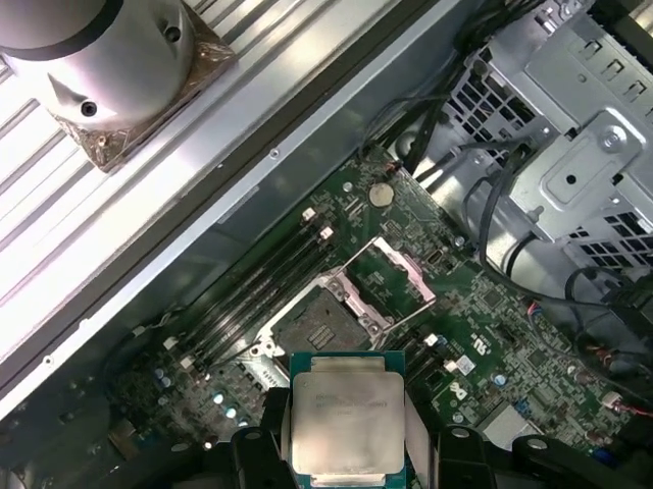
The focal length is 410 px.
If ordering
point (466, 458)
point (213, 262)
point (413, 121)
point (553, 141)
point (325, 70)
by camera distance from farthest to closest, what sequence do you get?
point (413, 121) > point (213, 262) > point (553, 141) > point (325, 70) > point (466, 458)

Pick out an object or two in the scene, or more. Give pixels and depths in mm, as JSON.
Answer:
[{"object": "cpu cover", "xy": [408, 267], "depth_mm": 316}]

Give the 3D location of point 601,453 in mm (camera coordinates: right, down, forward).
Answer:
(216, 159, 311)

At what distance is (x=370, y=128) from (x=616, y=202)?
173mm

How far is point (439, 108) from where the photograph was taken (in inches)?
13.30

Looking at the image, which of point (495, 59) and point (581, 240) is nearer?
point (495, 59)

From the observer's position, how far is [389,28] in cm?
18.7

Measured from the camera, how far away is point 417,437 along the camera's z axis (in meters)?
0.131

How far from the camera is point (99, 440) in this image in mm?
263

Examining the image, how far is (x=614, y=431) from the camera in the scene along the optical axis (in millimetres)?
315

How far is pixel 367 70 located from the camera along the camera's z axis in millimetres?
187

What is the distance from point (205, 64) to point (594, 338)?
0.400 m

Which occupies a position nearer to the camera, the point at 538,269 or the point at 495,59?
the point at 495,59

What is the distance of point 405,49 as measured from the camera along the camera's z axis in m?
0.189

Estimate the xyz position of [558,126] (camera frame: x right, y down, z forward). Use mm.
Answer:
(148, -77, 253)

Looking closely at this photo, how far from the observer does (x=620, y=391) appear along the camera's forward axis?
1.033 ft

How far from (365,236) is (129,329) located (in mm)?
187

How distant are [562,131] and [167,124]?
1.030 ft
